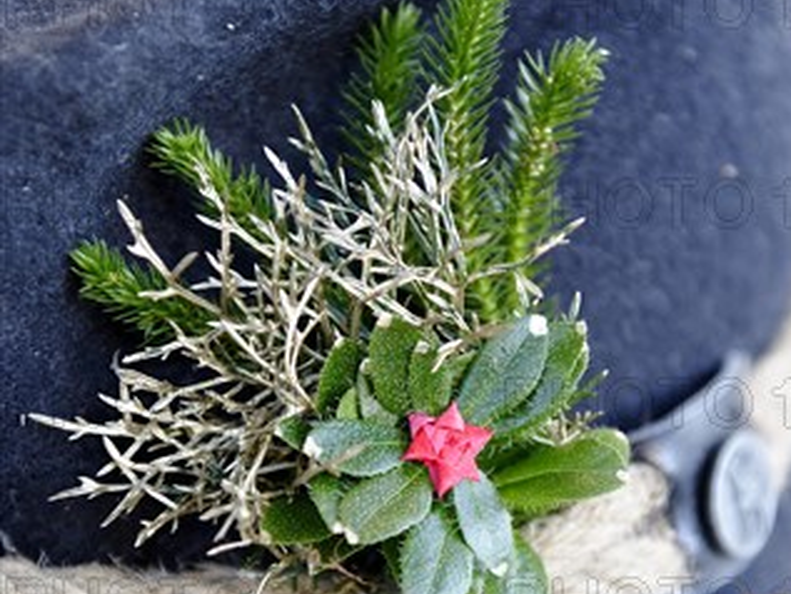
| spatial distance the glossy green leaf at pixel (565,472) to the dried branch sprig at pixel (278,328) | 5 cm |
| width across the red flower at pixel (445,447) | 1 cm |
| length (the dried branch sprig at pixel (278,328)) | 7 cm |
